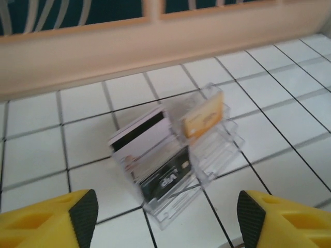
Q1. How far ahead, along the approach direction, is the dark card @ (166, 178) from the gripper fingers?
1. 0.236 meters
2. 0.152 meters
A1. 2. 0.152 meters

